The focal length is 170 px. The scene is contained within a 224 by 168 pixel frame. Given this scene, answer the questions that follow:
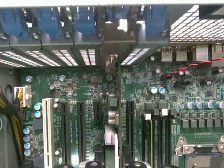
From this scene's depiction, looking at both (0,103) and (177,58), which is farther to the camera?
(177,58)

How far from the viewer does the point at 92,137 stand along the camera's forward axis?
215 mm

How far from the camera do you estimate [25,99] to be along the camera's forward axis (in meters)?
0.192

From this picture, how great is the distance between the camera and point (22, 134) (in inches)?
8.04

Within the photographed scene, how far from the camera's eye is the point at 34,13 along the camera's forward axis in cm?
10.2

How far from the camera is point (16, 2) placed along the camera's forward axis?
0.068 m

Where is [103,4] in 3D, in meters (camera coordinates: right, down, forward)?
(-0.004, -0.032, 0.071)

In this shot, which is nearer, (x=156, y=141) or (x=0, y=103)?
(x=0, y=103)

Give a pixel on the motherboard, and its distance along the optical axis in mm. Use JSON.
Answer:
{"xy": [71, 87], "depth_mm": 215}

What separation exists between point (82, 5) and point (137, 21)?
0.050 meters

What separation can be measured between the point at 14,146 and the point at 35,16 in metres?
0.166

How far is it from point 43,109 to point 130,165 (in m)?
0.136

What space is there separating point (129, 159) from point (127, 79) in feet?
0.408

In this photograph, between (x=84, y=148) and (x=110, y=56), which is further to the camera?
(x=84, y=148)

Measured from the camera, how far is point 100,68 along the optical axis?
22.0 centimetres

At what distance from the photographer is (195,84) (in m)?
0.229

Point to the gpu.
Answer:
[110,140]

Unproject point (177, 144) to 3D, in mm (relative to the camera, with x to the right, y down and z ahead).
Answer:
(85, 78, 223)

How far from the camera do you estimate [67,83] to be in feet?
0.705
